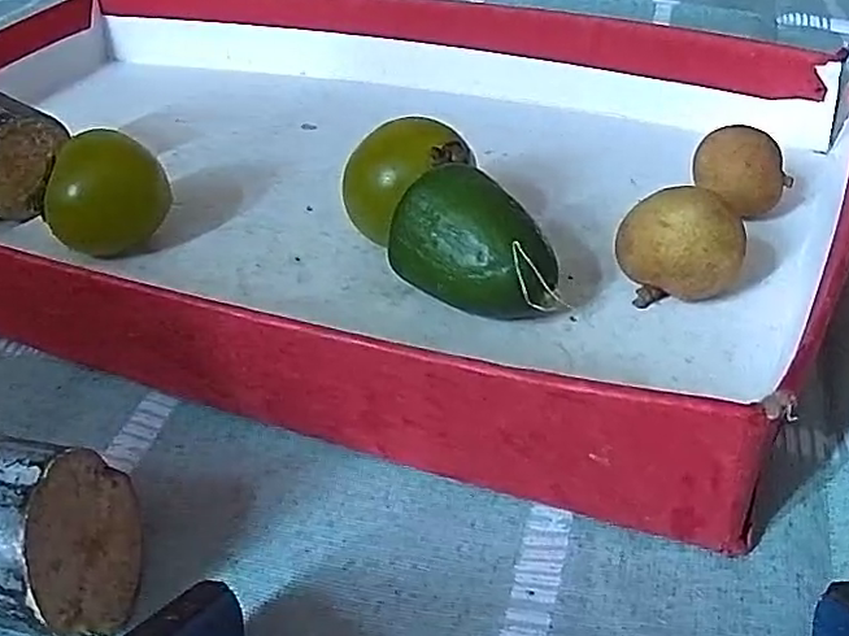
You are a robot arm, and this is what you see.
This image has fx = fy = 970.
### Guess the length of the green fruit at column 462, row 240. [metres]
0.042 metres

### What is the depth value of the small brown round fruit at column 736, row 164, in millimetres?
253 millimetres

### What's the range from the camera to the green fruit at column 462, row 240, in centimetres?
21.4 centimetres

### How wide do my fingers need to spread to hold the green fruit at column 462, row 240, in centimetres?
2.8 centimetres

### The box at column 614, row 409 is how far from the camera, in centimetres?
15.5 centimetres

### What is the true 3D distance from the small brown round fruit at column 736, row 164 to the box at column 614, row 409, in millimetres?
123 millimetres

